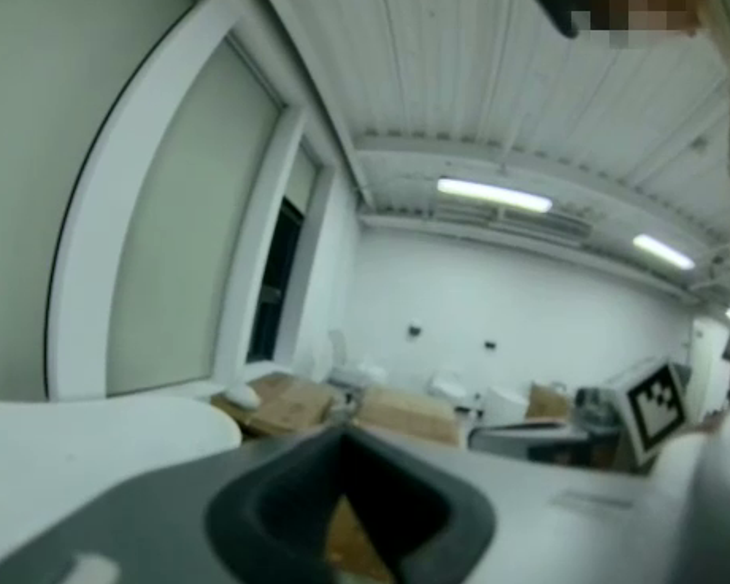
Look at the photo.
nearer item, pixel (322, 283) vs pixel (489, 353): pixel (322, 283)
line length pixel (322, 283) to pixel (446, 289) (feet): 6.0
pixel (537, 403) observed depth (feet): 8.3
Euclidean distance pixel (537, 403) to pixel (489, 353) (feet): 3.0
